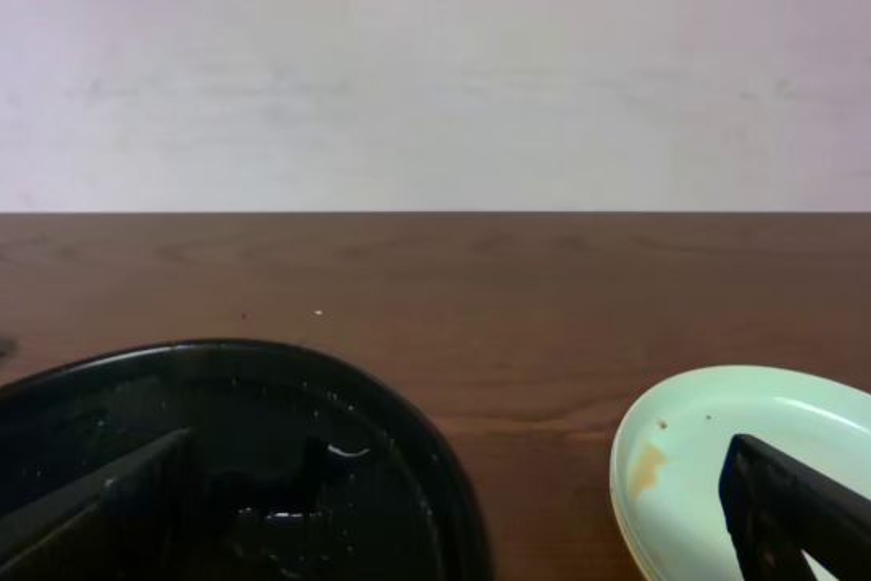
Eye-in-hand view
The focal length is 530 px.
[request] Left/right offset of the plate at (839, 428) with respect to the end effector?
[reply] 22.2 cm right
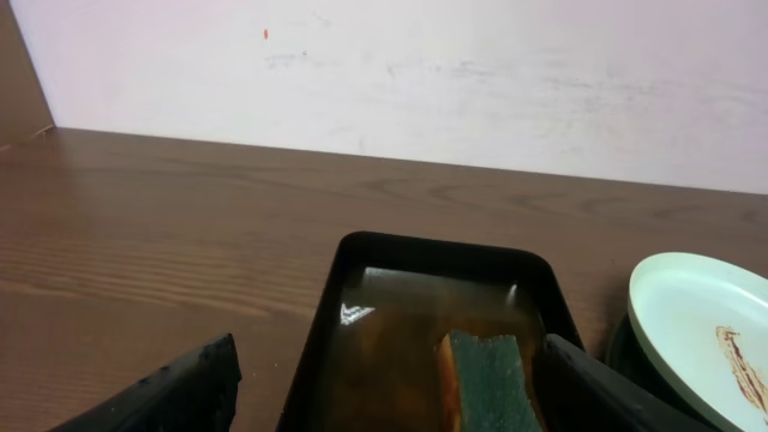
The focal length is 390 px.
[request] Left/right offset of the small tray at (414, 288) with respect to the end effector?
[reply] 2.5 cm right
